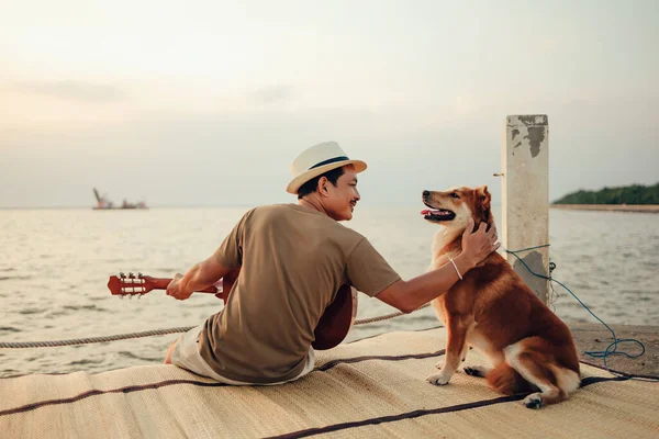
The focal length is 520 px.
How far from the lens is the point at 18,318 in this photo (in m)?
12.7

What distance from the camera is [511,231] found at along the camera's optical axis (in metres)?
4.96

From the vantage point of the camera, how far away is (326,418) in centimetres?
278

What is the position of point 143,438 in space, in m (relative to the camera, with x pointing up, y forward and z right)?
(-1.09, 2.56, -0.93)

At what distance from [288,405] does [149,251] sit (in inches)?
1280

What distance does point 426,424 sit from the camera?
2.77 meters

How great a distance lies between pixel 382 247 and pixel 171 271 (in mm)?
16012

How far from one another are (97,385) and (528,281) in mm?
3877

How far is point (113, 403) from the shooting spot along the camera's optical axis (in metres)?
2.97

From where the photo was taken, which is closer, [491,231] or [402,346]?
[491,231]

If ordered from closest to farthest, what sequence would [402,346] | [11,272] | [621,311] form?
[402,346], [621,311], [11,272]

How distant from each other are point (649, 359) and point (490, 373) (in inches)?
87.5

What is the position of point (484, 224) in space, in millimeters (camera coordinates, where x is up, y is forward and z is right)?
(-31, 3273, 988)

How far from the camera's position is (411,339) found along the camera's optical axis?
4.67m

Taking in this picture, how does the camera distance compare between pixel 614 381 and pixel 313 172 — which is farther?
pixel 614 381

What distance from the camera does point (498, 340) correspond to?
323cm

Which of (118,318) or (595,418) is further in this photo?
(118,318)

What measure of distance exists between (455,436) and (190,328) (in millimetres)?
2134

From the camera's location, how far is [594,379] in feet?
11.8

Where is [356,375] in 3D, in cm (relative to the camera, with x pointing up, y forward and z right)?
(-106, 349, 18)

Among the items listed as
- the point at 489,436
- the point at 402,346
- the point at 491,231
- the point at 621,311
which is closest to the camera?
the point at 489,436

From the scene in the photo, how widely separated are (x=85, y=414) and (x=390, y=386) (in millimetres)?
1807

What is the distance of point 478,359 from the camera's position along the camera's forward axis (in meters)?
4.16
